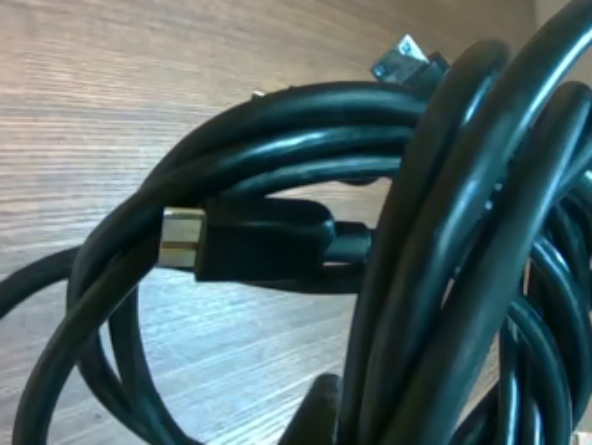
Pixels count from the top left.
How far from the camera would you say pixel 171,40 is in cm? approx. 33cm
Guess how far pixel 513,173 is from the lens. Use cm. approx. 8cm
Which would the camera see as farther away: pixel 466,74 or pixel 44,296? pixel 44,296
